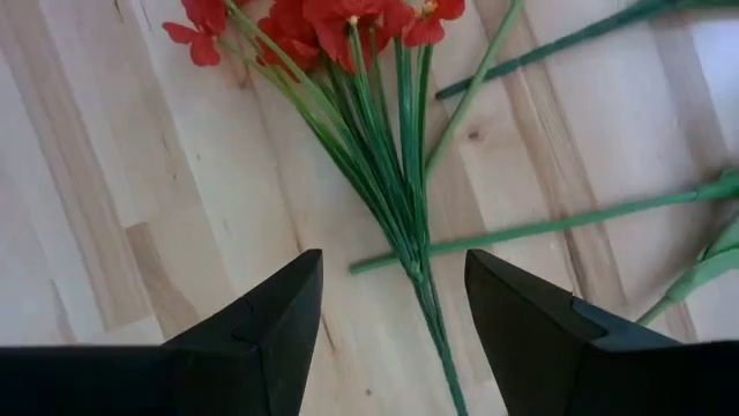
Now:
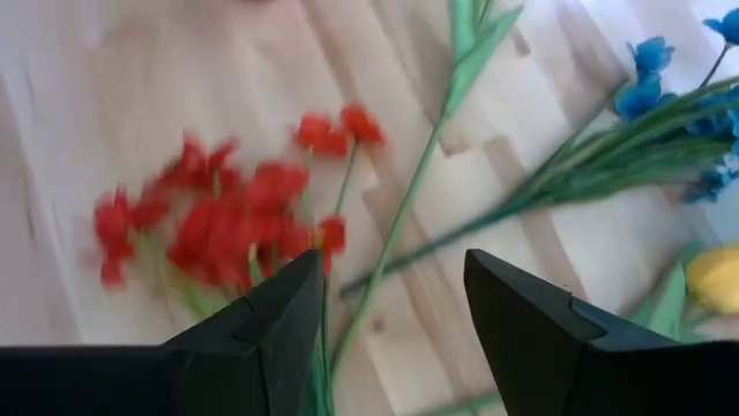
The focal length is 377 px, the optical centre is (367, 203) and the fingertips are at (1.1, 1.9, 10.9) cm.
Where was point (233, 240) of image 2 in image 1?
[332, 7]
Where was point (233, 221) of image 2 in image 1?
out of view
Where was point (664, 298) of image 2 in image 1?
out of view
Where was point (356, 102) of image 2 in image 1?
out of view
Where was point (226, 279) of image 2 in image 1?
[327, 53]
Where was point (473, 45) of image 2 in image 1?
out of view
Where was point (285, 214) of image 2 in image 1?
out of view
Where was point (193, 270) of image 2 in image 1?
[288, 41]
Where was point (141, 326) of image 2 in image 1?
[234, 114]
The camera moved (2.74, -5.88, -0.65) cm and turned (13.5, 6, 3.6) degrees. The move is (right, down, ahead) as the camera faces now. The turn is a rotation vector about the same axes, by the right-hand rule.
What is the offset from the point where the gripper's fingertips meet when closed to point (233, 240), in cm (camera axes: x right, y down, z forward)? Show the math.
In image 1: (332, 7)
Lens distortion: small
Corrected for the turn = (332, 7) rotated by (-13.5, -6, -3.6) degrees = (287, 111)
Shift in y = 111 - 240 = -129 px
Pixels from centre = 111 - 203 = -92 px
Depth = (focal length × move down - pixels from centre × move ahead) / shift = (377 × (-5.88) - (-92) × (-0.65)) / (-129) = (-2216.76 - 59.8) / (-129) = -2276.56 / (-129) = 17.6 cm
Right of the camera = (x - centre x) × depth / focal length = (233 - 367) × 17.6 / 377 = -6.3 cm
Down from the camera = (y - centre y) × depth / focal length = (240 - 203) × 17.6 / 377 = 1.7 cm
Offset = (right, down, depth) - fingertips = (-6.3, 1.7, 17.6) - (1.1, 1.9, 10.9) = (-7.4, -0.2, 6.7) cm
Would the fingertips close on that exact spot? no
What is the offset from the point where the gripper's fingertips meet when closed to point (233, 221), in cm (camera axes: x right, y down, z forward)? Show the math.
In image 1: out of view, so can't triangulate
Estimated depth ≈ 17.4 cm
Right of the camera = (x - centre x) × depth / focal length = (233 - 367) × 17.4 / 377 = -6.2 cm
Down from the camera = (y - centre y) × depth / focal length = (221 - 203) × 17.4 / 377 = 0.8 cm
Offset = (right, down, depth) - fingertips = (-6.2, 0.8, 17.4) - (1.1, 1.9, 10.9) = (-7.3, -1.1, 6.5) cm
Would the fingertips close on that exact spot? no
